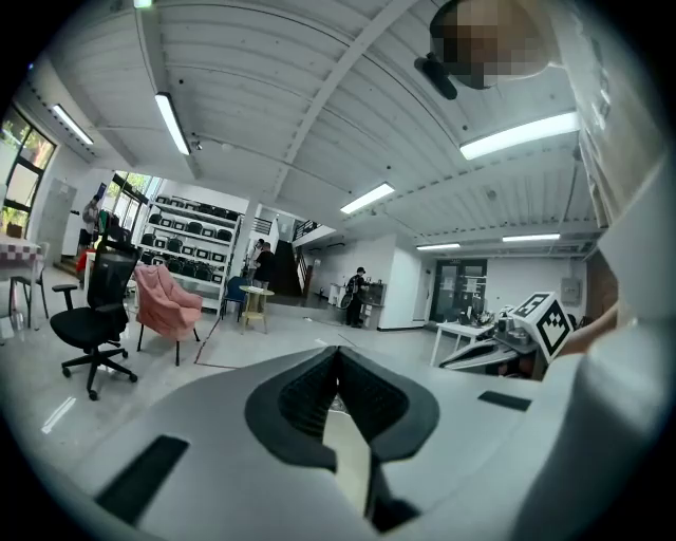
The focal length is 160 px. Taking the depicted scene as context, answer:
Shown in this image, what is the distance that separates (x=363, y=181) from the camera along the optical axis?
8.394ft

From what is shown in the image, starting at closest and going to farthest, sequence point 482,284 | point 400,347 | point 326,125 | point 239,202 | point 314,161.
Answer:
point 326,125 → point 314,161 → point 400,347 → point 482,284 → point 239,202

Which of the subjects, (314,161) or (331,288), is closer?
(314,161)

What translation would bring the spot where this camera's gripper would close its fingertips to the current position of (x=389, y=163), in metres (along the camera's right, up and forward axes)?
(0.726, 1.606, 1.897)

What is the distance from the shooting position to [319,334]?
3090 millimetres

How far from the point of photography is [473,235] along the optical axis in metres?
3.18

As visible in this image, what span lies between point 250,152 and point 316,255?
4.84 metres

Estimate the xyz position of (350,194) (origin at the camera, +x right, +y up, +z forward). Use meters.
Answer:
(0.223, 1.454, 2.910)

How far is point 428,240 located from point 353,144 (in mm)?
3562

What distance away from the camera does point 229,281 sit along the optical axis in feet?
9.35

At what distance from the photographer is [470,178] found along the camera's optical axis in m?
1.68

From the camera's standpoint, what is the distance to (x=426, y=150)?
1.60 meters

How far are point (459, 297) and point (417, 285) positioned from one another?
5.356 feet

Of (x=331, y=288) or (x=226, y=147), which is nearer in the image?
(x=226, y=147)

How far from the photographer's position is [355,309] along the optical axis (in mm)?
4274

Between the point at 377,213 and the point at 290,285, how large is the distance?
3.90m

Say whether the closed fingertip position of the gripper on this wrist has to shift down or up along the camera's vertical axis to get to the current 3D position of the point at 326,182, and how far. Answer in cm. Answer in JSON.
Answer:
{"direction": "up", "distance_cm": 150.2}

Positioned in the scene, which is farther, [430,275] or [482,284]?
[430,275]

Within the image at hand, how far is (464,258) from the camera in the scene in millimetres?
4754

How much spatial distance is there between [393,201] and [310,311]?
10.880 feet

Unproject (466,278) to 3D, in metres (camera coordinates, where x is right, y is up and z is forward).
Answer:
(4.365, -0.284, 4.614)

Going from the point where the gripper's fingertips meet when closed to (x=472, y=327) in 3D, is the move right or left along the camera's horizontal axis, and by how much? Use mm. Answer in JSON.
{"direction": "right", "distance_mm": 2232}

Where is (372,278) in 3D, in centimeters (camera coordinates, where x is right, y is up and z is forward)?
(101.9, -25.1, 475.2)

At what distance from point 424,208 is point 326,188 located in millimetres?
2022

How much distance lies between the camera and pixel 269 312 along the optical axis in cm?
363.4

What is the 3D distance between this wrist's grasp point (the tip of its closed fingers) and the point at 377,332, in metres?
4.38

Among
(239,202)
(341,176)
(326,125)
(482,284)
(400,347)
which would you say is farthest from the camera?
(239,202)
